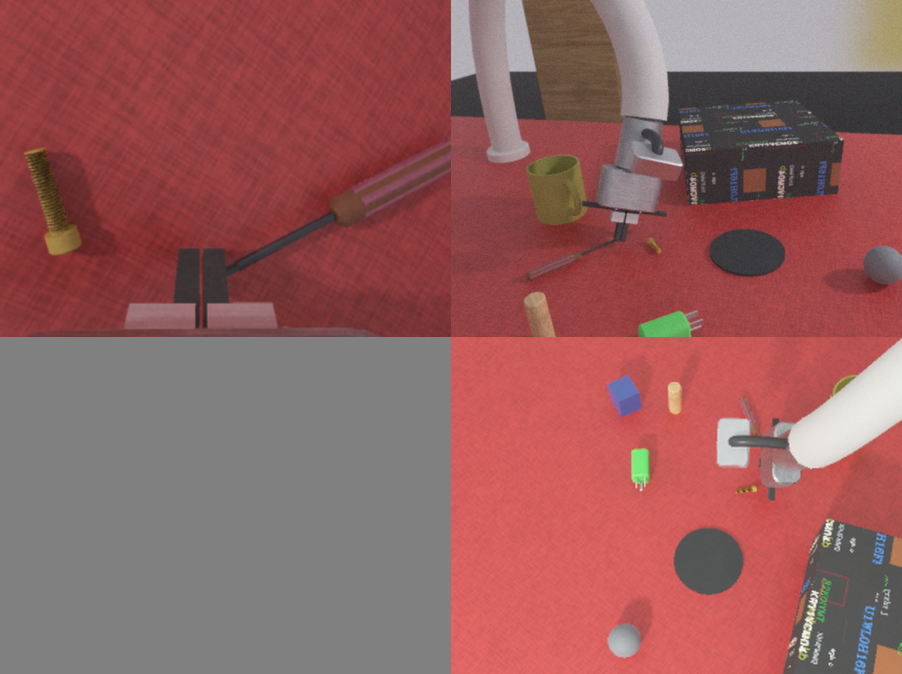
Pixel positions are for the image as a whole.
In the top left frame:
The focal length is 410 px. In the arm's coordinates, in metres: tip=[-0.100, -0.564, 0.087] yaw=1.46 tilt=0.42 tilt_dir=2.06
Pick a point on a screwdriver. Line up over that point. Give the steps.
Screwdriver: at (376, 193)
Going straight down, the gripper lands at: (192, 253)
Gap right in the image ≈ 0.069 m
Gap up in the image ≈ 0.019 m
Image right, in the arm's axes = (cos(yaw), sin(yaw)) = (cos(1.46), sin(1.46)) = (0.111, 0.994)
Image up, in the arm's axes = (-sin(yaw), cos(yaw)) = (-0.994, 0.111)
Move = gap right × image right + gap up × image up = 0.069 × (0.111, 0.994) + 0.019 × (-0.994, 0.111) = (-0.011, 0.071) m
New position = tip + move = (-0.100, -0.564) + (-0.011, 0.071) = (-0.111, -0.493) m
Length of the move = √((-0.011)² + 0.071²) = 0.072 m
Lined up already (within 0.02 m)? 0.072 ≥ 0.02, so no
